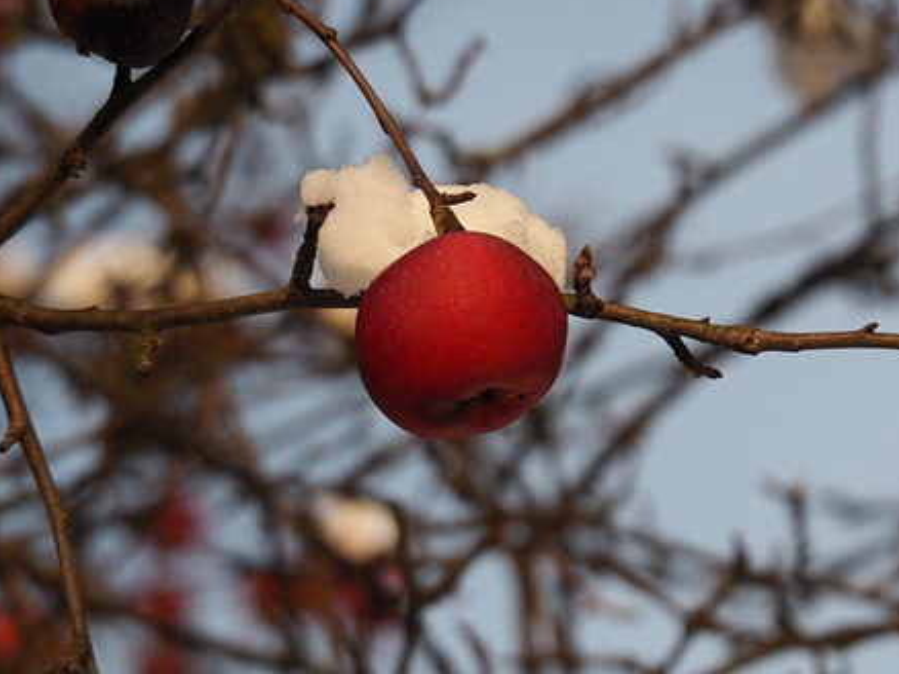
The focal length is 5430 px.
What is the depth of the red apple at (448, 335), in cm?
131.5
